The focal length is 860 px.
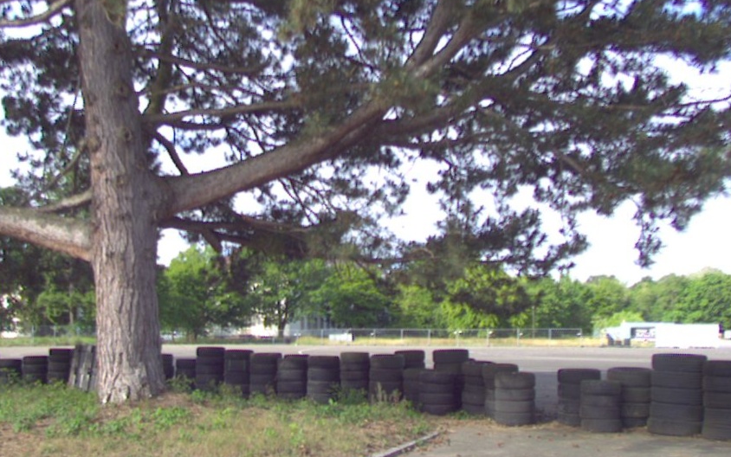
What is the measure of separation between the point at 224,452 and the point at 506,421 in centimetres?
635

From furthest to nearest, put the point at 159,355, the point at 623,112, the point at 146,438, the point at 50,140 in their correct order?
the point at 50,140, the point at 159,355, the point at 623,112, the point at 146,438

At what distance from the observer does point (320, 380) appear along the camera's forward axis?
16.5 meters

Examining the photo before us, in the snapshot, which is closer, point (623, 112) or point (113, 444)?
point (113, 444)

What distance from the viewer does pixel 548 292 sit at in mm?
16038

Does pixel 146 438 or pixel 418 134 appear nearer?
pixel 146 438

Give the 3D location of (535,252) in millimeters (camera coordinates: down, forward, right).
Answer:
(450, 16039, 2997)

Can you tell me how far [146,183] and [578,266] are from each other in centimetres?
838

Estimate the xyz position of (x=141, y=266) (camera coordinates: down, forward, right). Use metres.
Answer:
(0.49, 11.56, -3.05)

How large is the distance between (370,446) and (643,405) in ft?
17.2

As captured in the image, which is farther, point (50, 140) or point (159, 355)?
point (50, 140)

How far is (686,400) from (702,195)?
5068 millimetres

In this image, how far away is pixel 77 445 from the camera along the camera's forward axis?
894 cm

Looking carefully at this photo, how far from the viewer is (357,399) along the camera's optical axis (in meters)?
14.8

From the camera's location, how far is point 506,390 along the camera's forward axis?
45.4 ft

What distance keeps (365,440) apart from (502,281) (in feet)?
22.7

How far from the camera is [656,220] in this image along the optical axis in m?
9.97

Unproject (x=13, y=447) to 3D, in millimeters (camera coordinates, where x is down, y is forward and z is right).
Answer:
(2387, 9219, -3982)

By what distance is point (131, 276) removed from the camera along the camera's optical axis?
11.4 m

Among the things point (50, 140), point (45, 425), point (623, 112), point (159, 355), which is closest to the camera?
point (45, 425)

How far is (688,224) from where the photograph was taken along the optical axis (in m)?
9.86

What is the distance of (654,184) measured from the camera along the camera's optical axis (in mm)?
9073

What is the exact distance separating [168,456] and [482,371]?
7.65 meters
